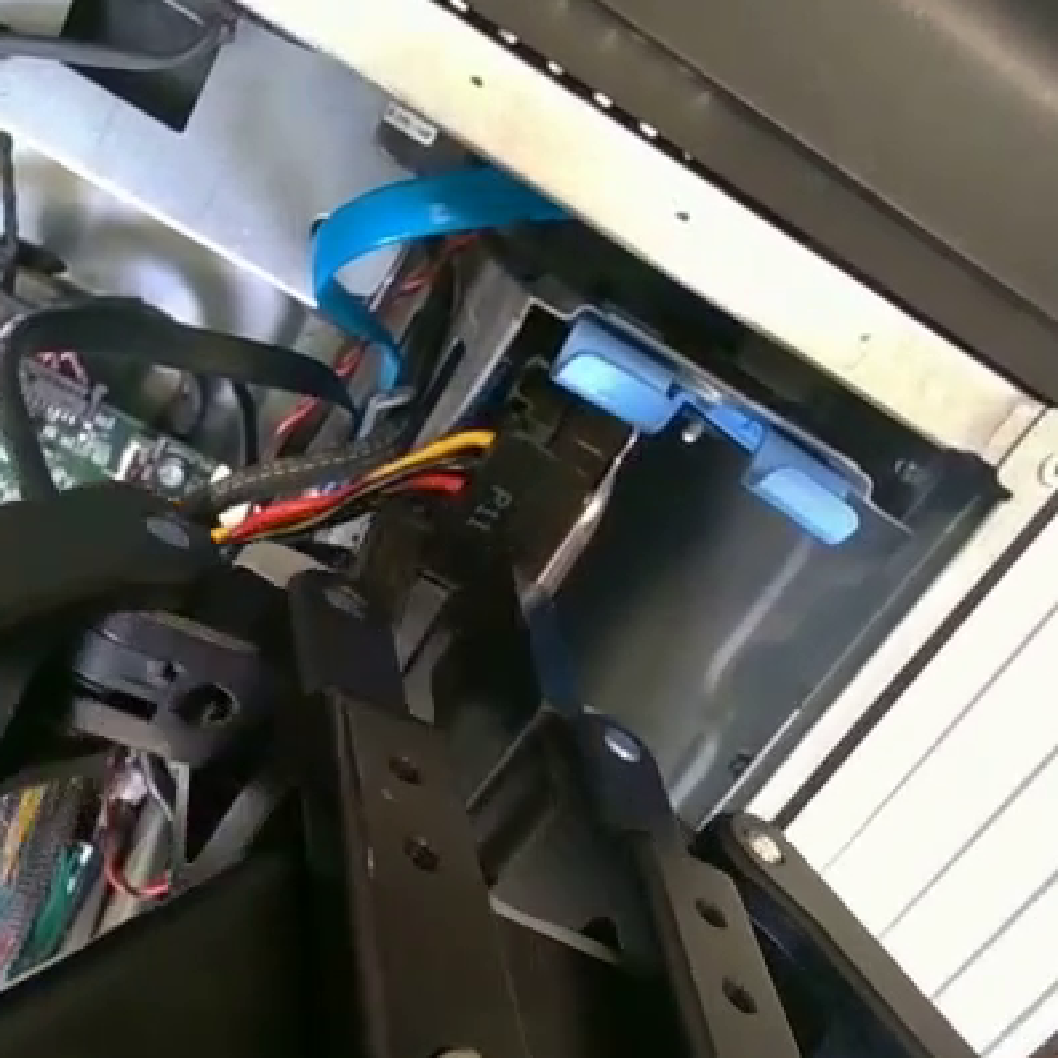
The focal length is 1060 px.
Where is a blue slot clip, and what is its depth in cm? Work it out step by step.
Position in the image: (606, 369)
Opposite edges: (566, 341), (859, 516)
Span in the image = √((859 - 566)² + (516 - 341)²) = 341 px
Actual span ≈ 4.8 cm
Depth = focal length × actual span / span in the image = 1060 × 4.8 / 341 = 14.9 cm
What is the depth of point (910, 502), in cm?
15.0
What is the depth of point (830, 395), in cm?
14.6
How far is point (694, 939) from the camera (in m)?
0.090
